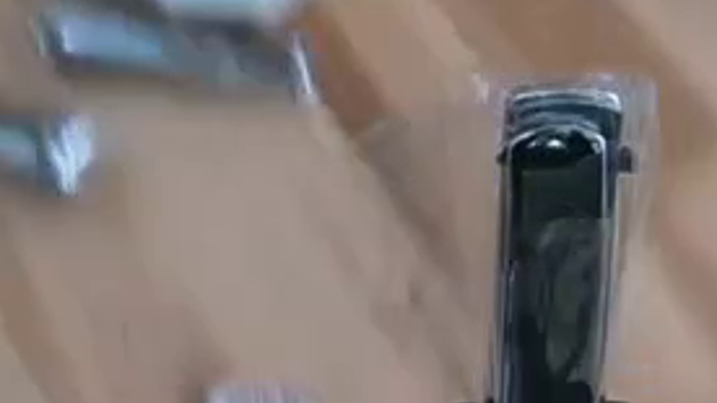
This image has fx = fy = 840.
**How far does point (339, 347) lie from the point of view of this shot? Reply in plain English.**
Close to 202 mm.

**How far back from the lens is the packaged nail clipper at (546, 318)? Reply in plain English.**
Around 81 mm.

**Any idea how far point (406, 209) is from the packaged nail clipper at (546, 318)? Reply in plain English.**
About 135 mm apart.

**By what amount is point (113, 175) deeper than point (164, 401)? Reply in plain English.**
Point (113, 175) is 31 mm farther back.

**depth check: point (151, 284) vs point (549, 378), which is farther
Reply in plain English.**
It's point (151, 284).

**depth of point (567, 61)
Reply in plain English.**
It's 229 mm away.

